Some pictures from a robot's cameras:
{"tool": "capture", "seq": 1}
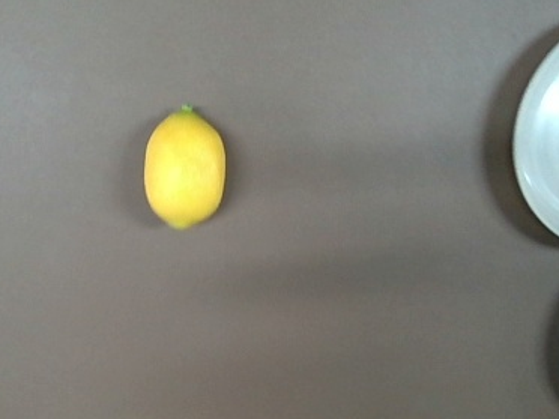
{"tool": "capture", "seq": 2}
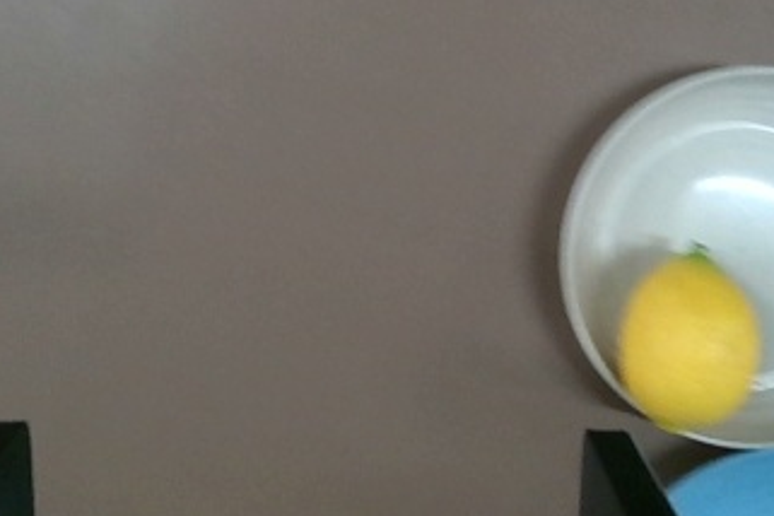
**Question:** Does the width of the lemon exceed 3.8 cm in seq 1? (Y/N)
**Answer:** Y.

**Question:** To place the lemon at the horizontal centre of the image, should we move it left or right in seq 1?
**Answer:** right

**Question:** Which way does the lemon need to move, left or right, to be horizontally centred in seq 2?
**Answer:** left

